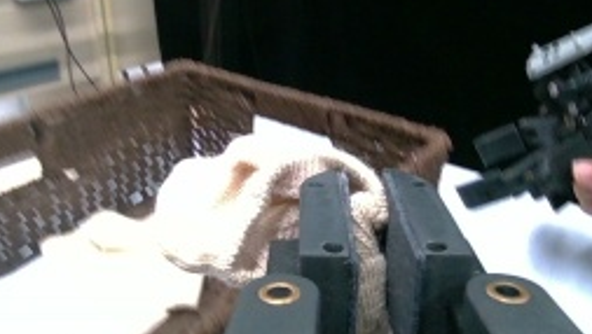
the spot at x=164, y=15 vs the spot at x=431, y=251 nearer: The spot at x=431, y=251
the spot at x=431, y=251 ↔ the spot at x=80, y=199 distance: 15.5 inches
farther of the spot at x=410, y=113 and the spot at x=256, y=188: The spot at x=410, y=113
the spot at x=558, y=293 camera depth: 15.0 inches
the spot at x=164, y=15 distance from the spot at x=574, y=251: 59.0 inches
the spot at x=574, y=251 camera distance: 17.1 inches
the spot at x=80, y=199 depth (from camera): 16.5 inches
